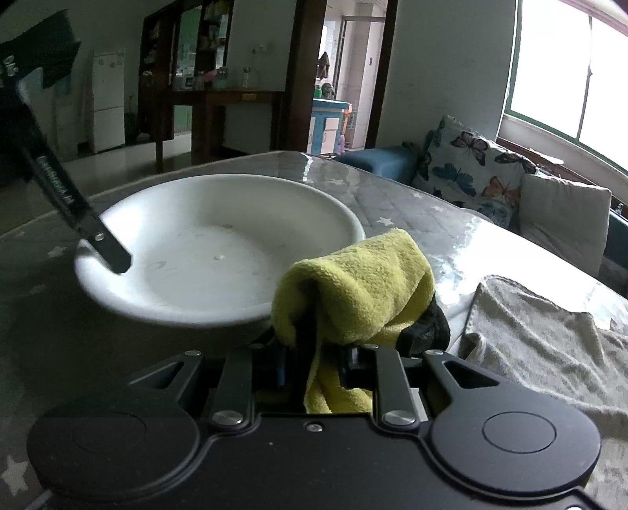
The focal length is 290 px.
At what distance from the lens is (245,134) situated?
2440 millimetres

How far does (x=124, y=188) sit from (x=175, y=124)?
385.6cm

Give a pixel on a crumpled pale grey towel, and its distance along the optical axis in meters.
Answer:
[541, 333], 0.208 meters

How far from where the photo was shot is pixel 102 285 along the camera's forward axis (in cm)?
14.2

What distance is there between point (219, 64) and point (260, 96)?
3.619 feet

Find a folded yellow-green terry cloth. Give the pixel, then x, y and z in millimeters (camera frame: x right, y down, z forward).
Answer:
(361, 282), at (18, 8, 113)

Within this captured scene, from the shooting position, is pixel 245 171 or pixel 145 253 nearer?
pixel 145 253

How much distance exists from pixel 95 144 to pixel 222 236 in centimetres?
397.6

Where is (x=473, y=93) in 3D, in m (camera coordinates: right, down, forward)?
(0.943, -0.988, 1.342)

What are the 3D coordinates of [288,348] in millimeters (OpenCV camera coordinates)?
(-10, 32, 105)

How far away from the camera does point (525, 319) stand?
0.224 m

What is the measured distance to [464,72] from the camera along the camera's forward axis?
1319 millimetres

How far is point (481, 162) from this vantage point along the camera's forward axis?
1281mm

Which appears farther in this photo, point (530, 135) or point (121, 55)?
point (121, 55)

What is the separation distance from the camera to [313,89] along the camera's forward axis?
86.35 inches

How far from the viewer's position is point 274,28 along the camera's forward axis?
73.17 inches

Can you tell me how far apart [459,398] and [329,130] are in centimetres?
341.6

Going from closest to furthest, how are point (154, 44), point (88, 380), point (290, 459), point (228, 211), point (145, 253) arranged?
point (290, 459), point (88, 380), point (145, 253), point (228, 211), point (154, 44)

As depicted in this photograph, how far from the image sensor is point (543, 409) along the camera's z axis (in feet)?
0.155
